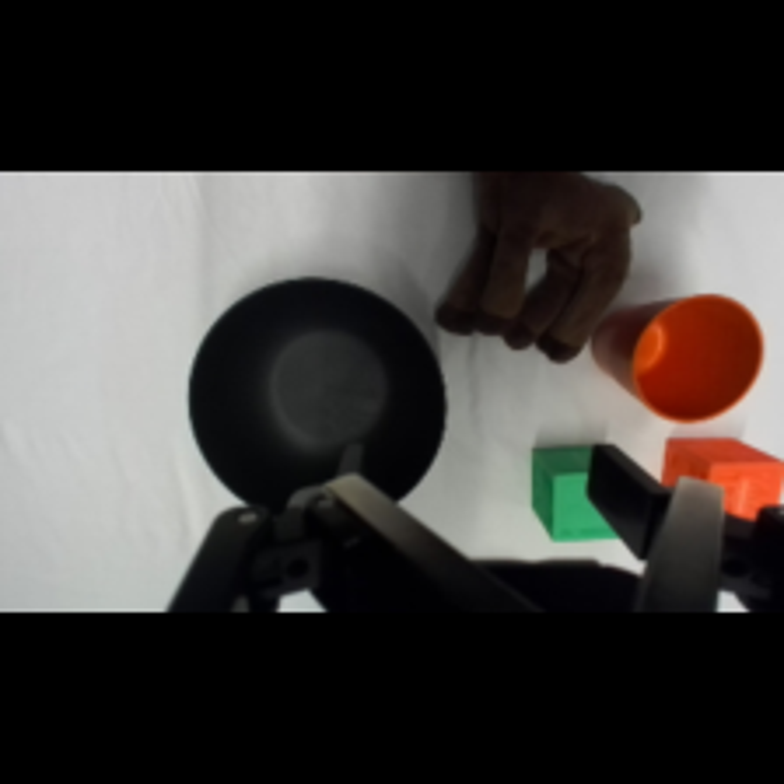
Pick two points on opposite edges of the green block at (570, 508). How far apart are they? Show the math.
True size: about 7.0 cm
Endpoints: (553, 450), (581, 541)
Apparent size = sqrt((581 - 553)^2 + (541 - 450)^2) = 95 px
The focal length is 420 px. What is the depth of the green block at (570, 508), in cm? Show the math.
Depth = focal length * true size / apparent size = 420 * 7.0 / 95 = 30.9 cm
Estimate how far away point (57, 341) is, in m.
0.34
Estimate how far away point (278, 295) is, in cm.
28.3
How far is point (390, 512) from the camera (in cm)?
9.4
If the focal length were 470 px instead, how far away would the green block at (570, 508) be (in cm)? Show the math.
Depth = focal length * true size / apparent size = 470 * 7.0 / 95 = 34.6 cm
